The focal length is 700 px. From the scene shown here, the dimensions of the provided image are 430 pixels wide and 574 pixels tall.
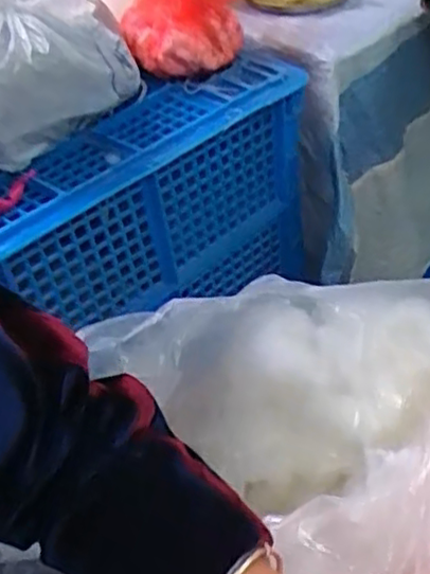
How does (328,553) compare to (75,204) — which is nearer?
(328,553)

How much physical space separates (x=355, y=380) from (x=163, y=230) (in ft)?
0.79

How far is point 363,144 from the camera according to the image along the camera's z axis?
2.797 ft

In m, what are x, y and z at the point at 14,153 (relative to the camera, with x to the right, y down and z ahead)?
(-0.176, -0.116, 0.641)

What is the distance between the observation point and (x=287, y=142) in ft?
2.61

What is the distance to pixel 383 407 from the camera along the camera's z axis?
659 millimetres

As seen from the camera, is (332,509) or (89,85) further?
(89,85)

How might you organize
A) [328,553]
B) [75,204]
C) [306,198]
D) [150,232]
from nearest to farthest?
[328,553], [75,204], [150,232], [306,198]

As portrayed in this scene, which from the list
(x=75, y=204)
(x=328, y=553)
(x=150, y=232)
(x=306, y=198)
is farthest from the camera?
(x=306, y=198)

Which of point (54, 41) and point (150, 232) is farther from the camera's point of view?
point (150, 232)

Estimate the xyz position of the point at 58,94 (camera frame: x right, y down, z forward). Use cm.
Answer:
(-13.0, -16.0, 61.4)

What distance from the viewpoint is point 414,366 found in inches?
26.00

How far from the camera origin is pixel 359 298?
0.67 metres

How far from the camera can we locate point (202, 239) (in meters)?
0.77

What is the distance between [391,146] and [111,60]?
0.39m

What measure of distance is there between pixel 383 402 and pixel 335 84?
0.36m

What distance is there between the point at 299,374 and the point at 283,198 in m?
0.26

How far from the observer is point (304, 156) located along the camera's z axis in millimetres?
836

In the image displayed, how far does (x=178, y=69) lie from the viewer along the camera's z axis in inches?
29.32

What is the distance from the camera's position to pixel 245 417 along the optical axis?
74.3 centimetres

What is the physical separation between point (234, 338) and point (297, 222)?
268 millimetres

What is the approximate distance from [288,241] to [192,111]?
231mm

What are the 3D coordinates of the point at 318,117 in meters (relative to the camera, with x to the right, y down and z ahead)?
(0.116, -0.188, 0.796)
